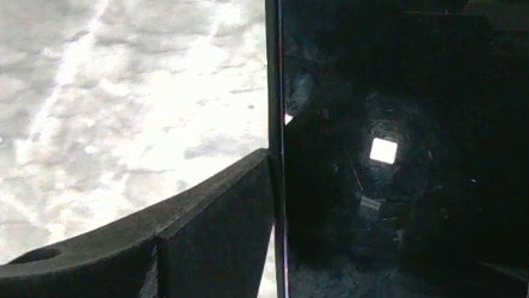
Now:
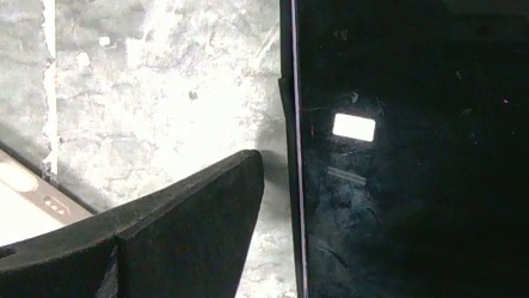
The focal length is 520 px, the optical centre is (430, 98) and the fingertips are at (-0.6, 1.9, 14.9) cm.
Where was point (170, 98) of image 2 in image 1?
[56, 190]
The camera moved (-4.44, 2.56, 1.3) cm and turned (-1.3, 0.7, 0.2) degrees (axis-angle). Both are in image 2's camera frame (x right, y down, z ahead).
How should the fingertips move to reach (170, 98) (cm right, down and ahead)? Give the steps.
Same point in image 1: (56, 190)
Lens distortion: small
With the camera's turn undone = (56, 190) rotated by (1.3, -0.7, -0.2) degrees = (48, 180)
Parallax in x = 48 - 170 = -122 px
Pixels from centre = 48 - 430 = -382 px
Depth = (focal length · move right - pixels from centre · move ahead) / parallax = (520 · (-4.44) - (-382) · 1.3) / (-122) = (-2308.8 - (-496.6)) / (-122) = -1812.2 / (-122) = 14.9 cm
Right of the camera = (x - centre x) · depth / focal length = (170 - 430) · 14.9 / 520 = -7.5 cm
Down from the camera = (y - centre y) · depth / focal length = (98 - 98) · 14.9 / 520 = 0.0 cm
Offset = (right, down, depth) - fingertips = (-7.5, 0.0, 14.9) - (-0.6, 1.9, 14.9) = (-6.9, -1.9, 0.0) cm
Would the fingertips close on that exact spot? no
